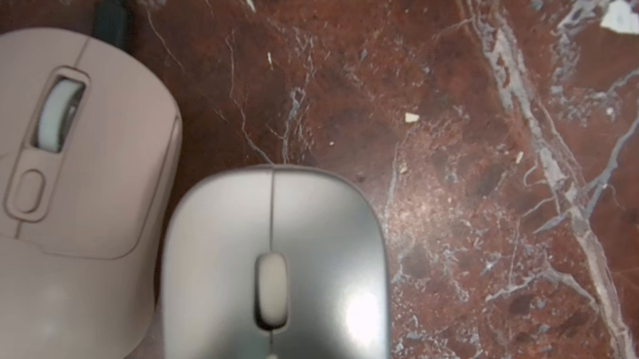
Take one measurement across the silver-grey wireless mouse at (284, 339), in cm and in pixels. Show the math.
Real span ≈ 5.4 cm
Edges: (164, 341), (389, 338)
Apparent span = √((389 − 164)² + (341 − 338)²) = 225 px
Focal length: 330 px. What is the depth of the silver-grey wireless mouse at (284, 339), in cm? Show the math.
Distance from the camera = focal length × real span / apparent span = 330 × 5.4 / 225 = 7.9 cm
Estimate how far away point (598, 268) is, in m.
0.140
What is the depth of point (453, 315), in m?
0.141
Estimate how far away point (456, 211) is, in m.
0.129
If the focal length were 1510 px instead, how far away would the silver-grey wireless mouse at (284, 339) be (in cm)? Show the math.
Distance from the camera = focal length × real span / apparent span = 1510 × 5.4 / 225 = 36.2 cm
